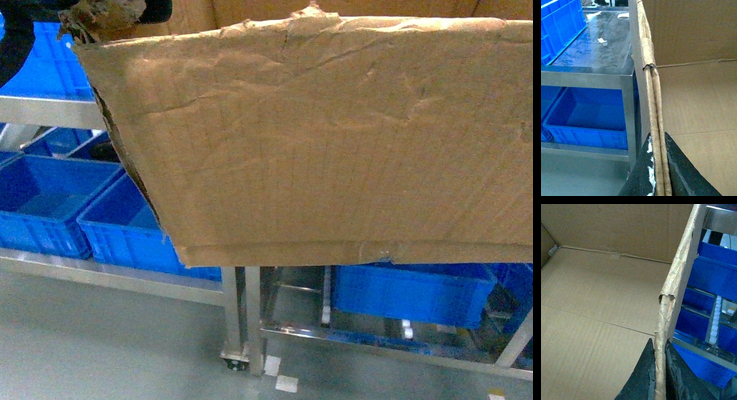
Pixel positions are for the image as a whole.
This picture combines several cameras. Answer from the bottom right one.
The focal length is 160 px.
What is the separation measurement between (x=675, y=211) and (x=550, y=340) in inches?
11.01

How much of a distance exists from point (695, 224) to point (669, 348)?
0.095 m

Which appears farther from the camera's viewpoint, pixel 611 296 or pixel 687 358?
pixel 687 358

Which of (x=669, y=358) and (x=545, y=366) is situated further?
(x=545, y=366)

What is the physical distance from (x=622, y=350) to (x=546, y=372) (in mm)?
121

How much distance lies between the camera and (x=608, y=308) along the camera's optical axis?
292 mm

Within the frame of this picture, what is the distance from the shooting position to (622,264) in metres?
0.333

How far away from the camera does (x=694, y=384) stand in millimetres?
62

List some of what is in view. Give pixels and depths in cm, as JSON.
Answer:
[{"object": "box", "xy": [582, 326], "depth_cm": 28.0}, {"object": "white roller track", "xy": [713, 322], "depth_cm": 69.4}]

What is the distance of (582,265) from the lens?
348 mm

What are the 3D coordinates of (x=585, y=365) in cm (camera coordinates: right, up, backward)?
(-8.1, -9.8, -24.8)

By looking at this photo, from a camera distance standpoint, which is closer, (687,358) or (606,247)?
(606,247)

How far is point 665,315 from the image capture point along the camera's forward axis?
0.086 meters

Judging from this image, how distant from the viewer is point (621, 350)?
0.833 feet

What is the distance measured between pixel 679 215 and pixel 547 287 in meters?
0.276

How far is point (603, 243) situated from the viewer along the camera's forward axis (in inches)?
12.84

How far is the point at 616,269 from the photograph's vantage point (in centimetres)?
33.0

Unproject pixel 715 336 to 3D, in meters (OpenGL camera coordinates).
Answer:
(0.291, -0.131, -0.612)
